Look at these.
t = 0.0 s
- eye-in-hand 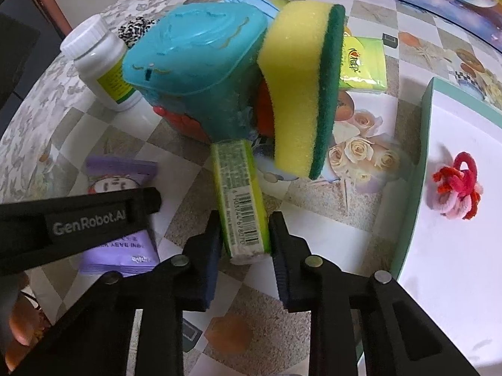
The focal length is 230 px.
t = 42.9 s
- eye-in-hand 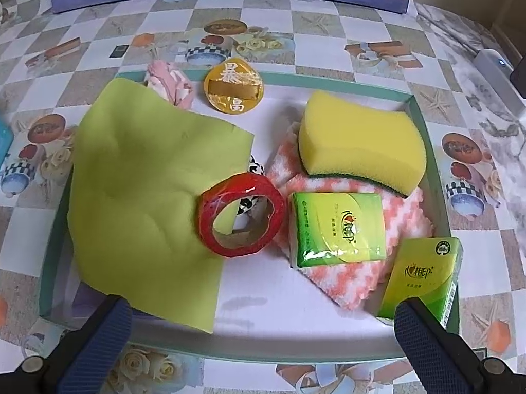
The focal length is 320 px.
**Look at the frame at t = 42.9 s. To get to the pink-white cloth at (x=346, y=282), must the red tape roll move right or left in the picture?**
Right

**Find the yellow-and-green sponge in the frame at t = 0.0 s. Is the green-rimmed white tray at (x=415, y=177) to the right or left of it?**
Right

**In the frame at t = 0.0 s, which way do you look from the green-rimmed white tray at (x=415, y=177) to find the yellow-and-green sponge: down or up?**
Up

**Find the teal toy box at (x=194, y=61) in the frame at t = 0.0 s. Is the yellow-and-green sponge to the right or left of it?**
Right

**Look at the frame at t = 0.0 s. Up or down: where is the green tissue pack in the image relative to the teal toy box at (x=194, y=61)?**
Down

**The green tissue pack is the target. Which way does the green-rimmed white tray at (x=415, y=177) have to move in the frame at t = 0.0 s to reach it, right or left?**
Left

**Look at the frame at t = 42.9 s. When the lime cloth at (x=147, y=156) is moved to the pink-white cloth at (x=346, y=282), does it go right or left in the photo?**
Right

